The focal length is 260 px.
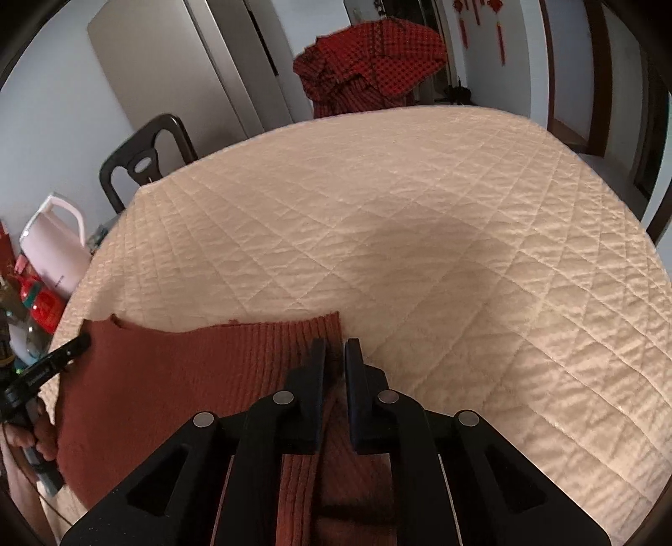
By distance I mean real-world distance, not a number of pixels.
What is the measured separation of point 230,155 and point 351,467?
503 millimetres

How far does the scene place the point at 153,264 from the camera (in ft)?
0.854

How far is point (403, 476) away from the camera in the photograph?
0.046 m

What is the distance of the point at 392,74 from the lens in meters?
0.539

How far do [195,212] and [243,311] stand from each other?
0.214 m

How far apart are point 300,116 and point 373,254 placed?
1459 mm

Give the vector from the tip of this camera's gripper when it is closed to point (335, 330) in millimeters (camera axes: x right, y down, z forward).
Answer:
(0, -10, 10)

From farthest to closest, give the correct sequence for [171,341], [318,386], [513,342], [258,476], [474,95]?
[474,95]
[171,341]
[513,342]
[318,386]
[258,476]

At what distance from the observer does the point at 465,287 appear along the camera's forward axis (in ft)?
0.445

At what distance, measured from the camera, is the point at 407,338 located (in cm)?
12.9

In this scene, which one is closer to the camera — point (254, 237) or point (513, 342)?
point (513, 342)

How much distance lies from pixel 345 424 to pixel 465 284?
101mm

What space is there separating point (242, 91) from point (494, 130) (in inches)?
34.83

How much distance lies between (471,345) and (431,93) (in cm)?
76.1

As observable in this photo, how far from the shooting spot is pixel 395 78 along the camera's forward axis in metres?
0.545

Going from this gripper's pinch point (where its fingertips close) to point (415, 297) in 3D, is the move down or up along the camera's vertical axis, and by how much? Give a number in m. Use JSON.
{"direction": "up", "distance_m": 0.028}

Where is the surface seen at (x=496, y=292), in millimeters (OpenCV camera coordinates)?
(93, 6, 128)

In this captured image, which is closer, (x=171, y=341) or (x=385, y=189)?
(x=171, y=341)

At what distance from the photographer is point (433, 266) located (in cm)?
15.2

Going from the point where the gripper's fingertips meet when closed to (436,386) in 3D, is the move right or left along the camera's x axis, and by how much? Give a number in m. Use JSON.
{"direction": "right", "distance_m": 0.048}

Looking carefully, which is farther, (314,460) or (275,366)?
(275,366)

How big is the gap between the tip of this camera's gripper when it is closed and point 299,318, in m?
0.038

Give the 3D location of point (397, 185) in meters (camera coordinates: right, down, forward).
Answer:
(0.056, -0.085, 0.213)

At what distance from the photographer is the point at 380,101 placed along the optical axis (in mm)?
609

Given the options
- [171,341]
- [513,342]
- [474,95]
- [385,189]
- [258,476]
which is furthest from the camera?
[474,95]

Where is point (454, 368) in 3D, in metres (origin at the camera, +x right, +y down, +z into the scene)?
(0.059, 0.042, 0.111)

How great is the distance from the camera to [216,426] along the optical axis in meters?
0.060
